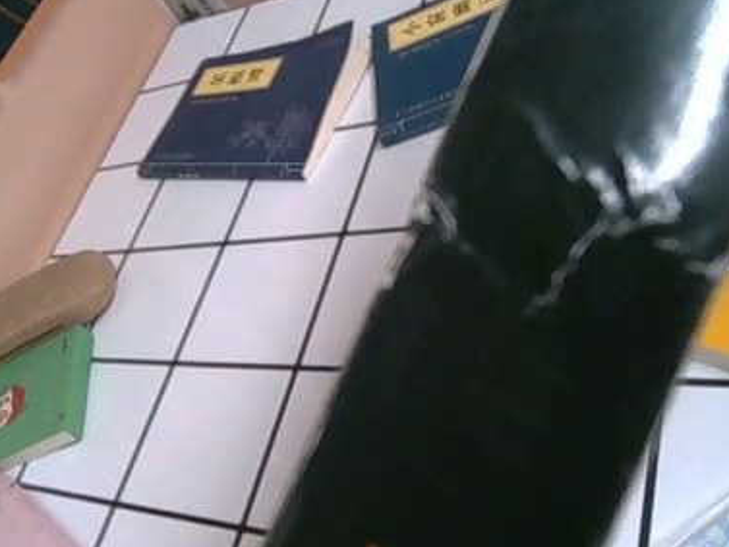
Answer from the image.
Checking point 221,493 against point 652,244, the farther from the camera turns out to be point 221,493.
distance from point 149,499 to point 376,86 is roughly 12.9 inches
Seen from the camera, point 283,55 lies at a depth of 25.2 inches.
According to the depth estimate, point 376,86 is 22.4 inches from the camera.
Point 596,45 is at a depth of 2.9 inches.
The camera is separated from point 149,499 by 17.3 inches.
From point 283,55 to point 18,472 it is 15.2 inches.
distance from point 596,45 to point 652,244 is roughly 0.8 inches
